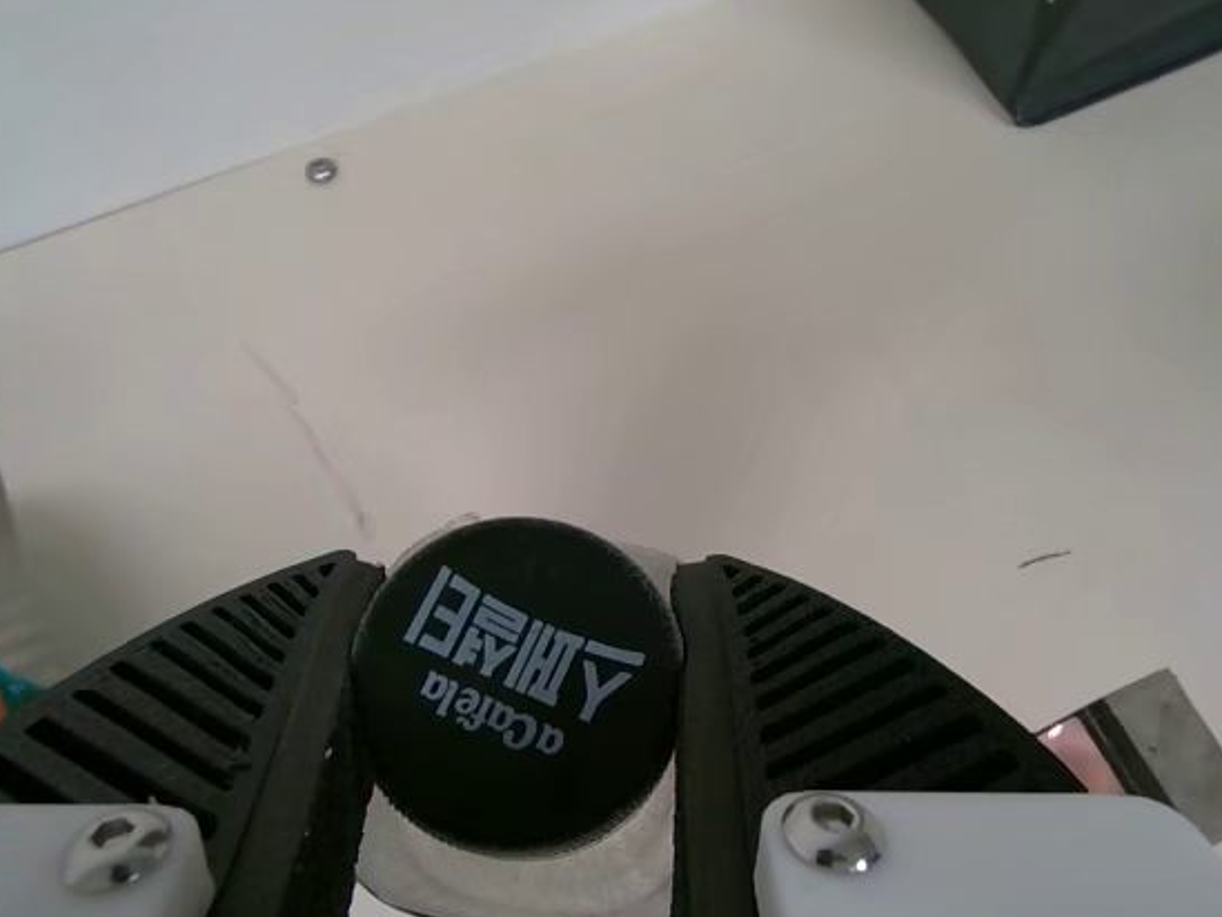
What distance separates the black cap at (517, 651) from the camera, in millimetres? It's about 100 millimetres away.
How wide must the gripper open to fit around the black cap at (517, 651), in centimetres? About 3.7 centimetres across.
